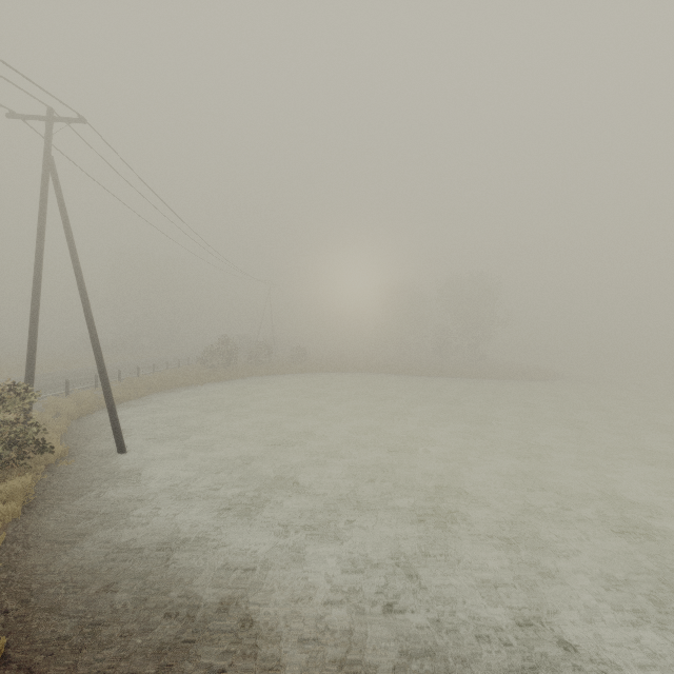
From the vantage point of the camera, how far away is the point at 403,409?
22531 mm

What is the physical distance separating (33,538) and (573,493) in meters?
15.0

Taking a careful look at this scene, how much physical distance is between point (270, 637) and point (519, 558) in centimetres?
573

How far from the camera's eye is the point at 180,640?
5.12 m

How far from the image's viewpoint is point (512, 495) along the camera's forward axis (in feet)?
35.6

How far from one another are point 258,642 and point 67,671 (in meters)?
2.52

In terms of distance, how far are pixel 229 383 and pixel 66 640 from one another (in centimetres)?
2448

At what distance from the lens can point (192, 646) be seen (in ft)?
16.5

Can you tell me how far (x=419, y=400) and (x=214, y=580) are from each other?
827 inches

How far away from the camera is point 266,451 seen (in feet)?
44.7

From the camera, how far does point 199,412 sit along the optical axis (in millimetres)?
19156

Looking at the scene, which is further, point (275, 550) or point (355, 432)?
point (355, 432)

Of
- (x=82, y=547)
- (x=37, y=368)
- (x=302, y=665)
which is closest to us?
(x=302, y=665)

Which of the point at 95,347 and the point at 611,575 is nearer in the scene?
the point at 611,575

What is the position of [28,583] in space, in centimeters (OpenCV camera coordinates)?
(-554, 444, 606)

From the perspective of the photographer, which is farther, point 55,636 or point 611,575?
point 611,575

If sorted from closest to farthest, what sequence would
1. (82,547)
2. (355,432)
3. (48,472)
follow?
(82,547), (48,472), (355,432)

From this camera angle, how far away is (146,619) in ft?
17.9
